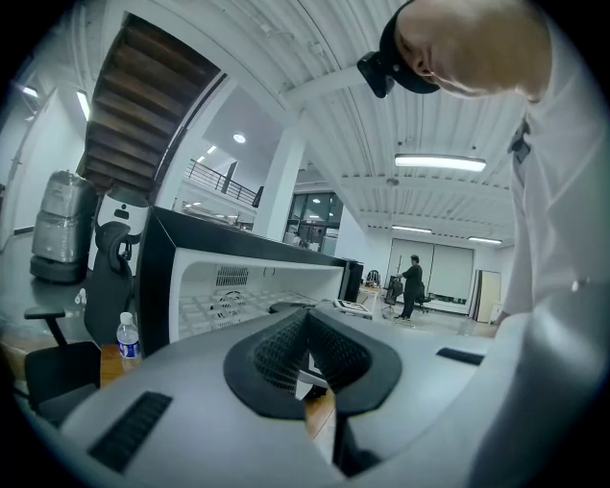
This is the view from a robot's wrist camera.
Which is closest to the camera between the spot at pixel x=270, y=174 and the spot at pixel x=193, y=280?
spot at pixel x=193, y=280
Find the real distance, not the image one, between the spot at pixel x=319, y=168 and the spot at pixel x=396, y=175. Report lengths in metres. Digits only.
1.39
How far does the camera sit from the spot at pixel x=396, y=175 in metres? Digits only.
2.19
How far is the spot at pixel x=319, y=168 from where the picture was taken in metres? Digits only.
2.22
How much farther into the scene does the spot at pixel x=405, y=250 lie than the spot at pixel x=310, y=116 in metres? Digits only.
2.60
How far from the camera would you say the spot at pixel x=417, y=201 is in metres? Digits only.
2.72
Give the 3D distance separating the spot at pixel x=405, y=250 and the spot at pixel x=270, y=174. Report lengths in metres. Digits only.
4.56
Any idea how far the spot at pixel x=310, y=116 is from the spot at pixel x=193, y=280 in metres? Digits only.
2.10
